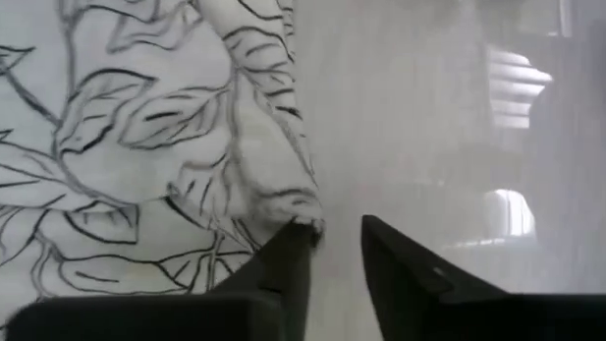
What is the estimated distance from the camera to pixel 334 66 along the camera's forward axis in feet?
0.61

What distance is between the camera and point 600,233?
22.9 centimetres

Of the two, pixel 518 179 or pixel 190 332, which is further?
pixel 518 179

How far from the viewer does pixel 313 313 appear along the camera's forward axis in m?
0.17

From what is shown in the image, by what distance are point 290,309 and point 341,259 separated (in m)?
0.11

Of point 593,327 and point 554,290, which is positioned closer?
point 593,327

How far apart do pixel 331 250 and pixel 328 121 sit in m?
0.07

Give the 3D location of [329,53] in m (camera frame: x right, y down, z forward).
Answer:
(0.016, -0.068, 0.186)

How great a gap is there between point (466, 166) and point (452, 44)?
0.08 m

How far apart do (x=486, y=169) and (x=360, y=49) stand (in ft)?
0.37

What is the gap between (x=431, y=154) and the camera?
0.20 meters

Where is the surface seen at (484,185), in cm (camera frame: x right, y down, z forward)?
(12.0, 1.0, 20.7)

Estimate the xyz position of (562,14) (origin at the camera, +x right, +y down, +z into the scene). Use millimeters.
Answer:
(202, -122, 245)

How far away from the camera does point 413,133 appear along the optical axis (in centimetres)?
19.6

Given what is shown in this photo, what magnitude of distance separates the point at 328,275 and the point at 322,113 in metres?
0.09

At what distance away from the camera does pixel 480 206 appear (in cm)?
20.3

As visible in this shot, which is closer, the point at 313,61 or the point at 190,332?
the point at 190,332

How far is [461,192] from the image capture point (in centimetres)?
20.1

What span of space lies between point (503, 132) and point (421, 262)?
0.19m

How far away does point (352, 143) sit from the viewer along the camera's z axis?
0.605 feet

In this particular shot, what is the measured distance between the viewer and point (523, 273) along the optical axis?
0.676ft
